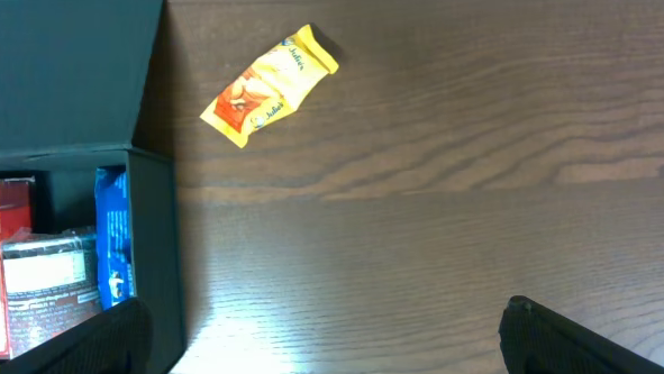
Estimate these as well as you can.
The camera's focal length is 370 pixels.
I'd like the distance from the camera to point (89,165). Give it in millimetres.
307
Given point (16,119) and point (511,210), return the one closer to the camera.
point (16,119)
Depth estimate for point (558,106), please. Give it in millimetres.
355
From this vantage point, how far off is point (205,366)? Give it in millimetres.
333
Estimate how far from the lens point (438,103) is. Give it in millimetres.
351
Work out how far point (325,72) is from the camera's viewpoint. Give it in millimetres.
317
